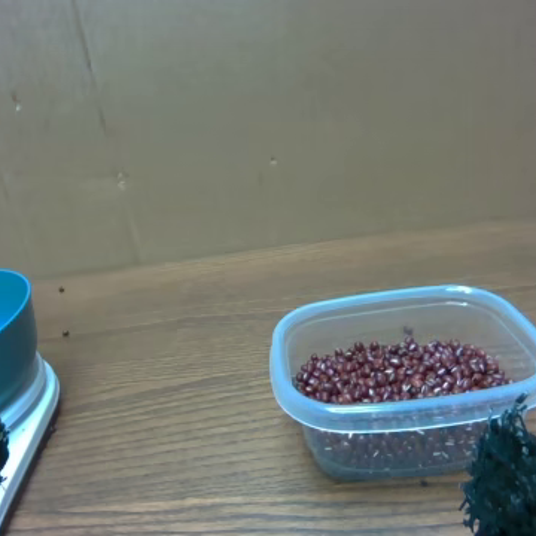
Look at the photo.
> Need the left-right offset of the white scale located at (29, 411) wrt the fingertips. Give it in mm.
164 mm to the left
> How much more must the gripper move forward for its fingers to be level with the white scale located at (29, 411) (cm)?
21.0 cm
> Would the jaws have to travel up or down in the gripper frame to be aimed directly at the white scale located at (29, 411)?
down
